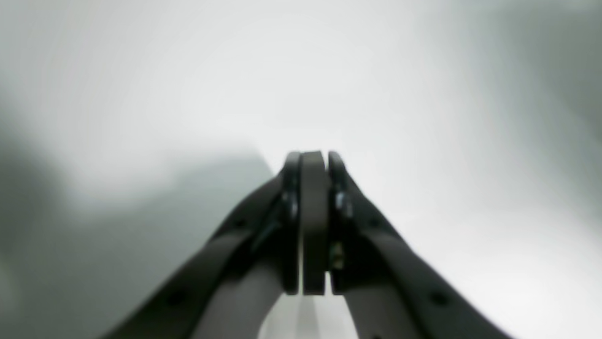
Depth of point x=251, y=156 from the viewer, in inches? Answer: 6.0 in from the camera.
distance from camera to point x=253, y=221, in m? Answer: It's about 0.086 m away.
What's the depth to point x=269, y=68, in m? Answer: 0.159 m or so.
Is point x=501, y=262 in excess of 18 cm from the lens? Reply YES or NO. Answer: NO.
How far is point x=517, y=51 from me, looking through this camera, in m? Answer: The camera is 0.151 m from point x=517, y=51.
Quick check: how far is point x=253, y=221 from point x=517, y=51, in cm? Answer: Best guess: 14.6 cm.
